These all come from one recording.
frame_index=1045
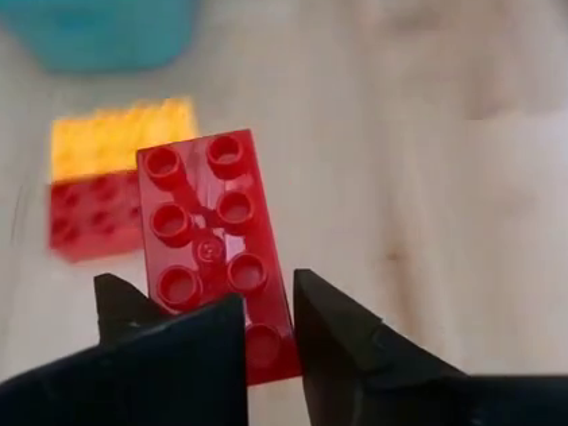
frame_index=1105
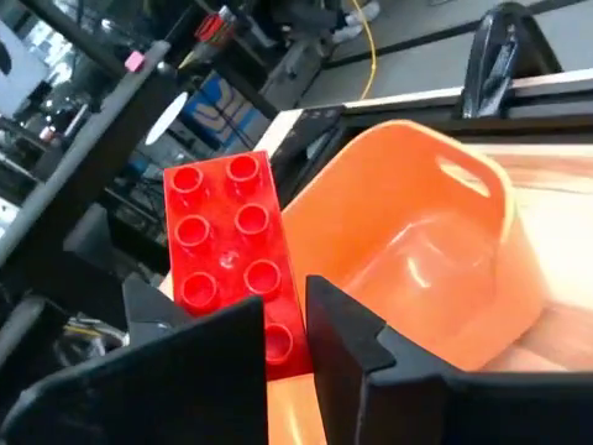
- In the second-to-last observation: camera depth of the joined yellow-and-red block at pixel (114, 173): 7.2 inches
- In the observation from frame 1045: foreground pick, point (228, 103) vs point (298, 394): Point (298, 394)
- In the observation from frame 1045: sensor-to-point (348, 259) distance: 7.7 inches
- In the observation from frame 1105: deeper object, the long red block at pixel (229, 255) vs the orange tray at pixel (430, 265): The orange tray
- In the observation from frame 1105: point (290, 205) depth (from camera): 8.5 inches
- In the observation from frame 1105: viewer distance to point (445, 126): 9.4 inches
